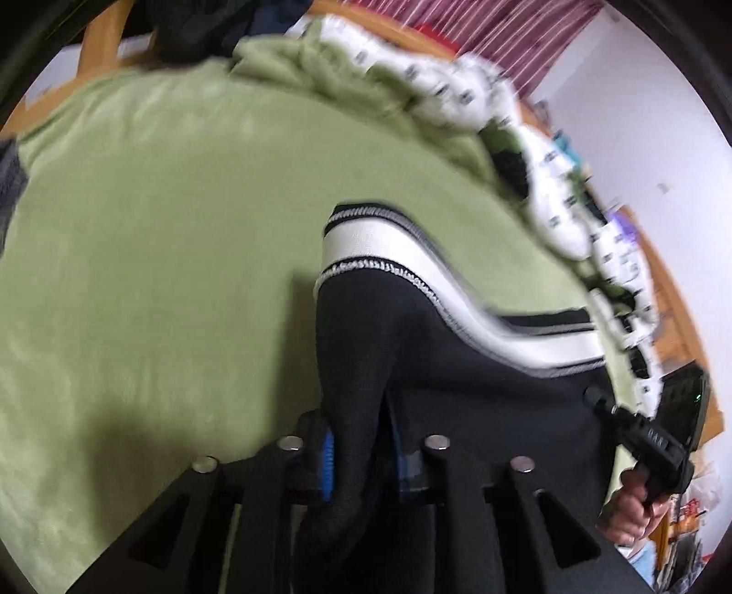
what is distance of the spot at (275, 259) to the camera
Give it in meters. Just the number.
0.206
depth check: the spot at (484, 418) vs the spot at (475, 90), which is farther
spot at (475, 90)
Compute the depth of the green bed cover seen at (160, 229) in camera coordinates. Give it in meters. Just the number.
0.171
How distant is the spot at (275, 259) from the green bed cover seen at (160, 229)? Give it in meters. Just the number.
0.100
